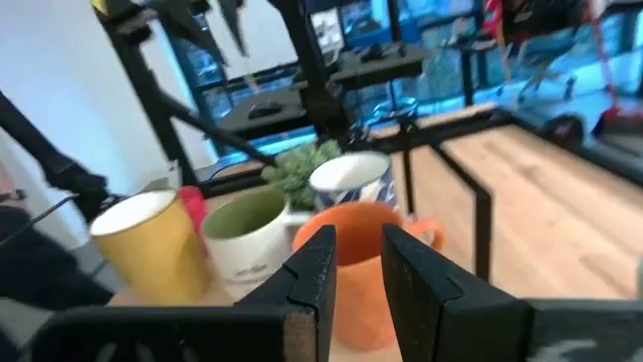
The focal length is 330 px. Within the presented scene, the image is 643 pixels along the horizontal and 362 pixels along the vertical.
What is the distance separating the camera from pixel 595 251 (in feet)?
1.149

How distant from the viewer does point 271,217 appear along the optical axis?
373 millimetres

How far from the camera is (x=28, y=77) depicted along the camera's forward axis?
2.460 meters

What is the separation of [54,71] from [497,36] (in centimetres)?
340.9

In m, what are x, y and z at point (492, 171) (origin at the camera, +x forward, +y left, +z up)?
(0.554, -0.281, 0.016)

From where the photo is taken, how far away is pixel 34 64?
98.47 inches

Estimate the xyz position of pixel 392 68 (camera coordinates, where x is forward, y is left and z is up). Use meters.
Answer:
(0.987, -0.195, 0.339)

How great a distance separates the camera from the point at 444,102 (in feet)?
11.287

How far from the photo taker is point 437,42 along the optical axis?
3.338 metres

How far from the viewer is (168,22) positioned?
32.0 cm

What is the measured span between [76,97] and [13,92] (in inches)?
17.53

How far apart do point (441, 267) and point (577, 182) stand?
20.34 inches

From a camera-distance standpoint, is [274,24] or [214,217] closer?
[214,217]

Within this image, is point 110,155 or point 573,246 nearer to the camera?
point 573,246

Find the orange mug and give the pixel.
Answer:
[353,262]

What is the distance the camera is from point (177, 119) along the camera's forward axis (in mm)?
685

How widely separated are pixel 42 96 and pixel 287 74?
2.102m

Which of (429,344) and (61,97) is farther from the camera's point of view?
(61,97)
